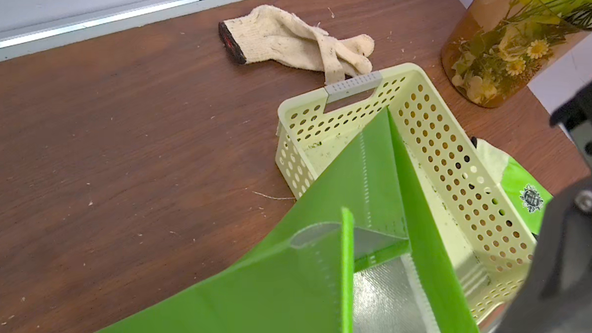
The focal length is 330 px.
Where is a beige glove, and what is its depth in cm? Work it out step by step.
Pixel: (269, 34)
Edges: (219, 26), (369, 61)
Apparent size = sqrt((369 - 219)^2 + (61 - 26)^2) = 154 px
Actual size ≈ 20.7 cm
Distance = focal length * actual size / apparent size = 330 * 20.7 / 154 = 44.4 cm
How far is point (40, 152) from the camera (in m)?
0.325
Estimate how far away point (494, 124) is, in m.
0.577
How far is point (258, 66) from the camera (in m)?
0.446
